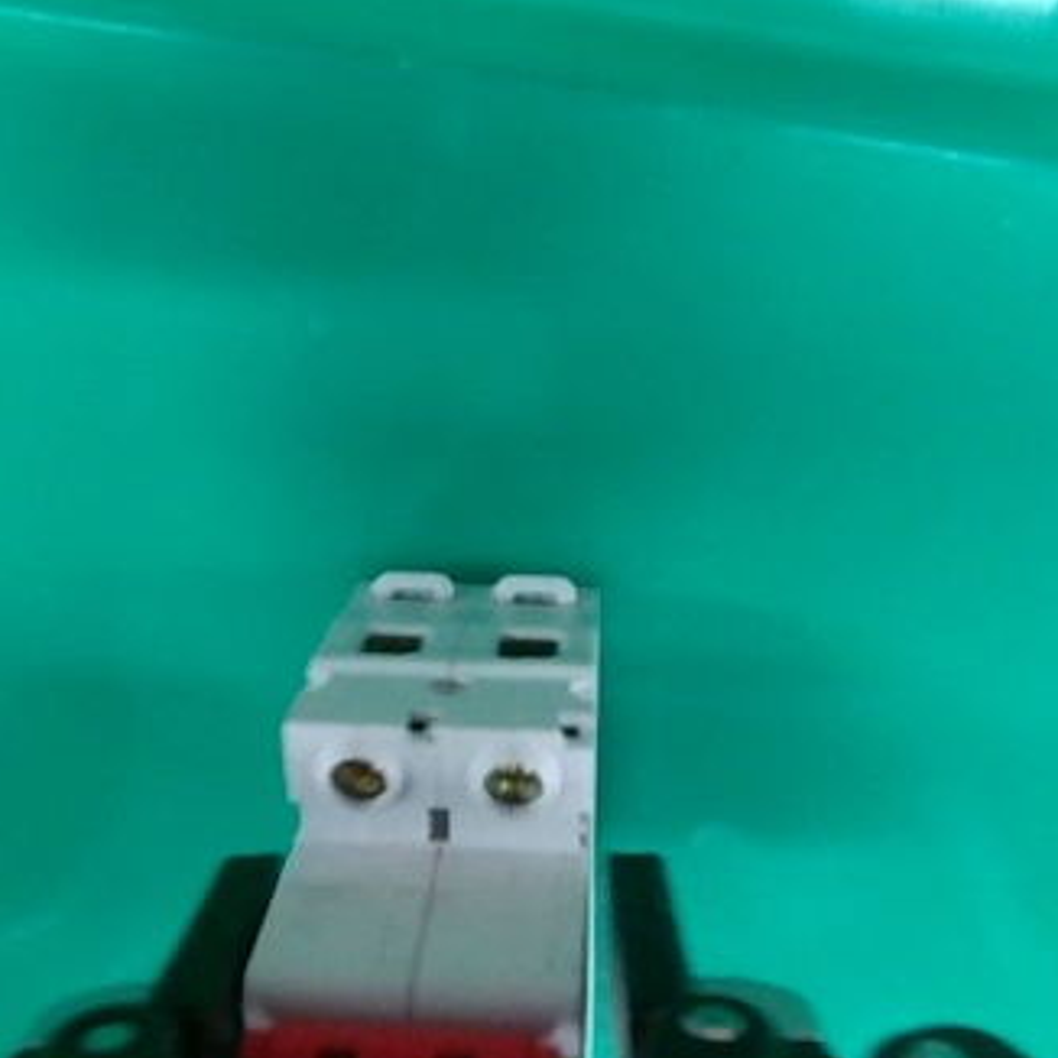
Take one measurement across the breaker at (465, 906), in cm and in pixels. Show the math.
Actual span ≈ 3.5 cm
Edge pixels: (274, 902), (589, 909)
Apparent span = √((589 - 274)² + (909 - 902)²) = 315 px
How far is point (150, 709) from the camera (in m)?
0.194
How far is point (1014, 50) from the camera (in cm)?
13.2
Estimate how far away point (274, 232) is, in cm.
16.6
